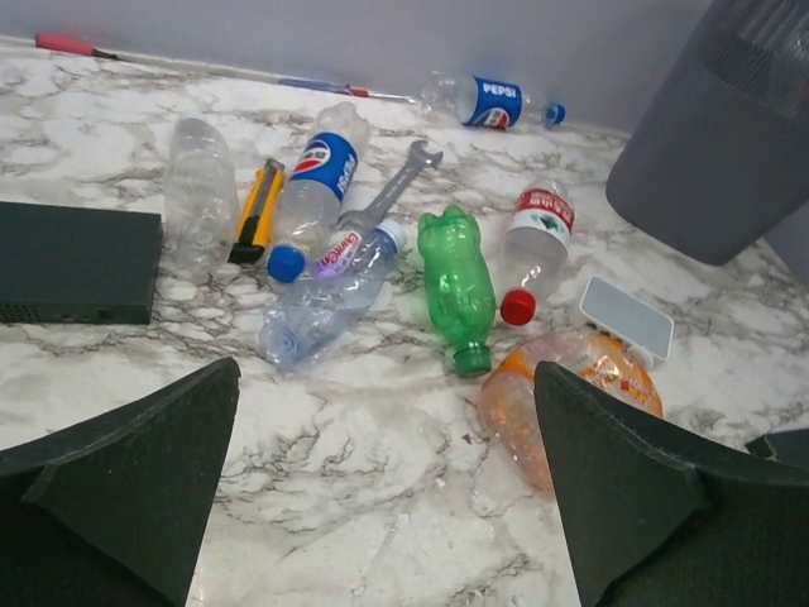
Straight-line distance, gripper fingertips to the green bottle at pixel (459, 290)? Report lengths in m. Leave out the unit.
0.288
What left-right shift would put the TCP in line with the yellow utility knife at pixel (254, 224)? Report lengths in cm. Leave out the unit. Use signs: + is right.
-13.6
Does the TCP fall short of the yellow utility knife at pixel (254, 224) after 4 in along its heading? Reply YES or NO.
YES
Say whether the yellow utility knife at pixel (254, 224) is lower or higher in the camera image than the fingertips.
higher
